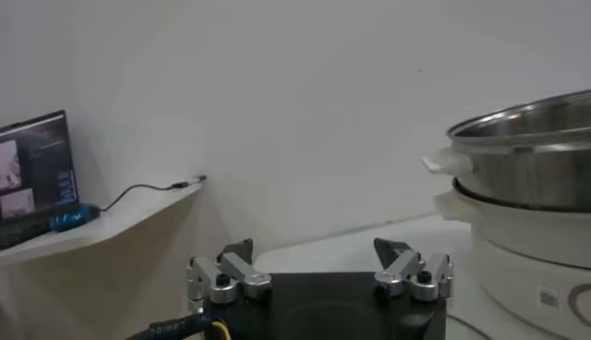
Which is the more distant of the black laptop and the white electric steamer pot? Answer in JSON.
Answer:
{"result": "black laptop"}
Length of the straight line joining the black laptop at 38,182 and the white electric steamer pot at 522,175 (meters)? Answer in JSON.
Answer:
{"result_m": 0.983}
